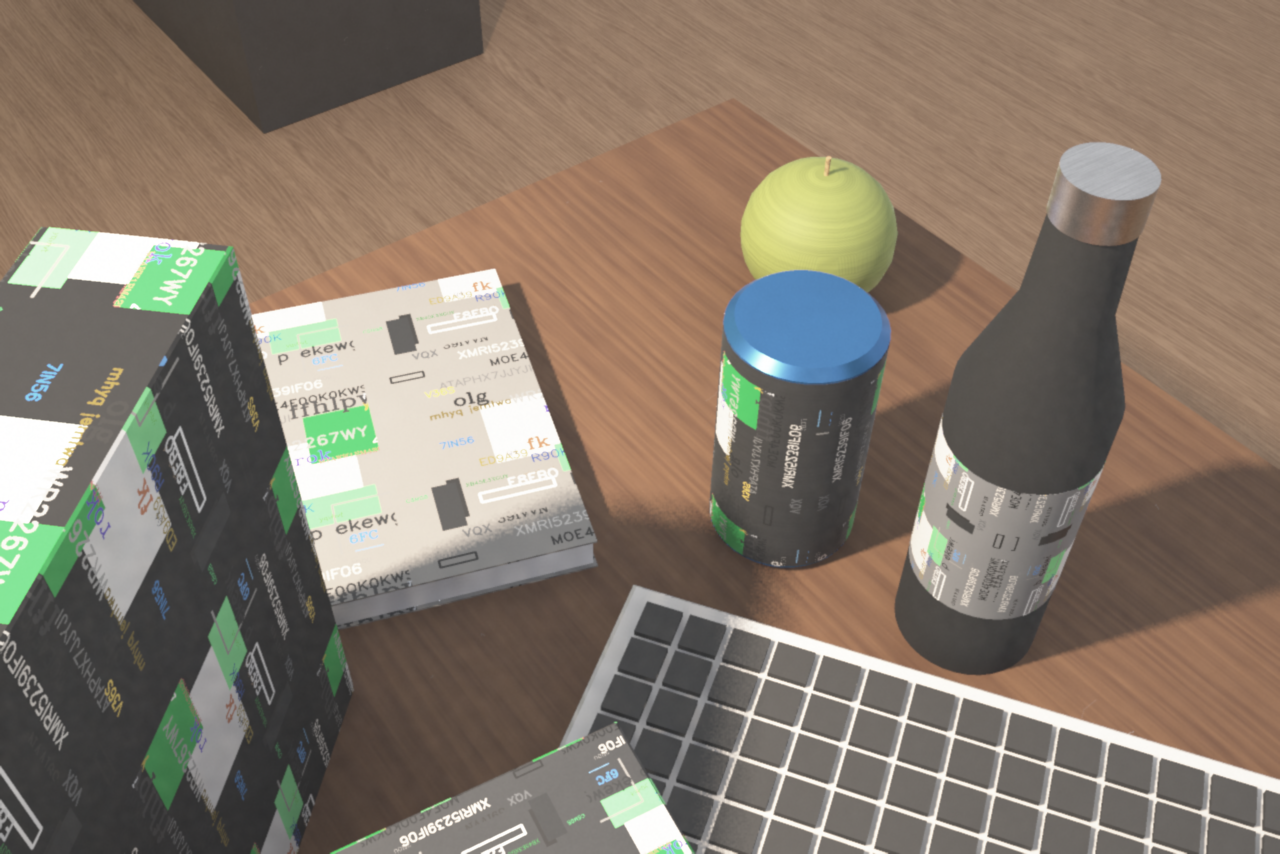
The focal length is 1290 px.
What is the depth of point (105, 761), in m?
0.323
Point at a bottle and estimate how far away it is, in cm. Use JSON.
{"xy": [1027, 426], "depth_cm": 43.8}
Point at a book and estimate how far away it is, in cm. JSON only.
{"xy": [422, 447], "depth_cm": 60.0}
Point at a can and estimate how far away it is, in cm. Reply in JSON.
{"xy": [795, 414], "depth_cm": 50.3}
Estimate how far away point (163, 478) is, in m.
0.338
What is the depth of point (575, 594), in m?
0.566
